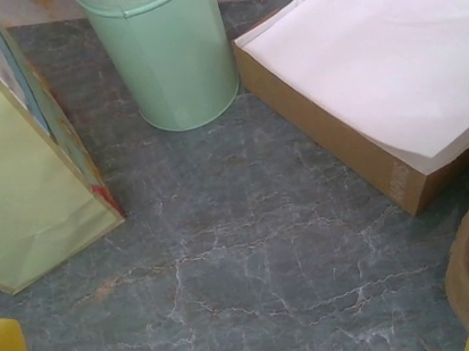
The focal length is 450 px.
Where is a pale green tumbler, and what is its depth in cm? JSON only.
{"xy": [159, 26], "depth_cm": 32.3}
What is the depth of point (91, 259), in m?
0.367
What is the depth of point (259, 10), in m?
0.499
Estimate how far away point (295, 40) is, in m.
0.388
